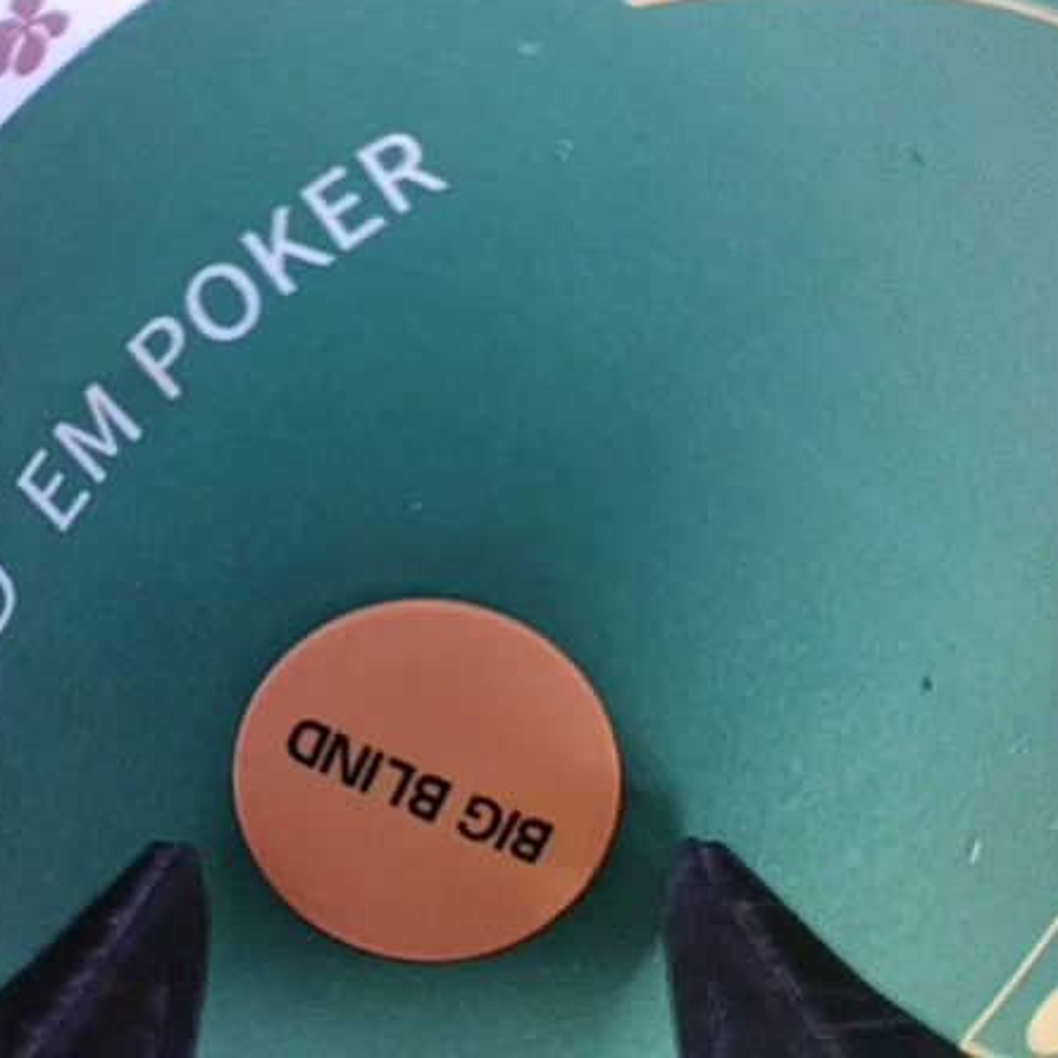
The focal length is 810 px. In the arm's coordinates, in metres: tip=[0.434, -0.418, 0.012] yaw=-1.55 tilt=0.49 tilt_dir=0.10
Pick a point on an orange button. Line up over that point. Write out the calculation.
Orange button: at (427, 761)
Spot straight below the gripper: (437, 881)
Gap right in the picture ≈ -0.001 m
Gap up in the picture ≈ 0.017 m
Picture right, in the arm's axes = (cos(yaw), sin(yaw)) = (cos(-1.55), sin(-1.55)) = (0.021, -1.000)
Picture up, in the arm's axes = (-sin(yaw), cos(yaw)) = (1.000, 0.021)
Move = gap right · picture right + gap up · picture up = -0.001 · (0.021, -1.000) + 0.017 · (1.000, 0.021) = (0.017, 0.001) m
Goal = tip + move = (0.434, -0.418) + (0.017, 0.001) = (0.451, -0.417) m
Length of the move = √(0.017² + 0.001²) = 0.017 m
Already lined up (within 0.02 m)? 0.017 < 0.02, so yes
